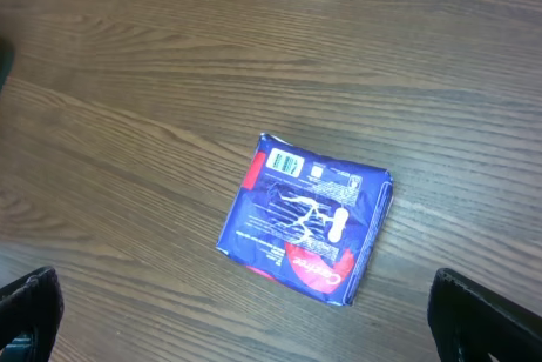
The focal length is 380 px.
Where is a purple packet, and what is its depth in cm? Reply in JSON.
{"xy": [307, 213], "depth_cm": 33.0}
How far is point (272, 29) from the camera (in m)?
0.458
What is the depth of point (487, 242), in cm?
33.1
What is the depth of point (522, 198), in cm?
33.0
